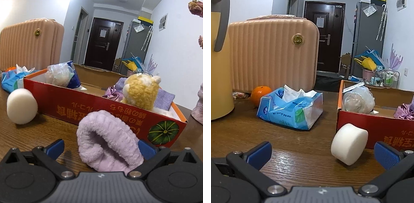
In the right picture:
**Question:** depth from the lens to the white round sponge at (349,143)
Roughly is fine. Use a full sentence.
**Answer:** The depth of the white round sponge at (349,143) is 21cm.

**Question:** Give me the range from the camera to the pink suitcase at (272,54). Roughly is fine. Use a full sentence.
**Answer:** The pink suitcase at (272,54) is at a depth of 43cm.

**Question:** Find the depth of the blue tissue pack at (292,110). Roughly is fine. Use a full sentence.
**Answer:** In this image, the depth of the blue tissue pack at (292,110) is roughly 33cm.

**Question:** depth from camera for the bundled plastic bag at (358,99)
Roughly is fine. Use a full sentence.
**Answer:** By my estimate, the bundled plastic bag at (358,99) is 30cm from the camera.

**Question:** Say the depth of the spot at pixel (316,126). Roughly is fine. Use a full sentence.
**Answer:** The picture puts the spot at pixel (316,126) at a depth of 35cm.

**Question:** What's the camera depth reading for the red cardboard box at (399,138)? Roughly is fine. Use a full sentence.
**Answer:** From the viewpoint of this photo, the red cardboard box at (399,138) is 25cm away.

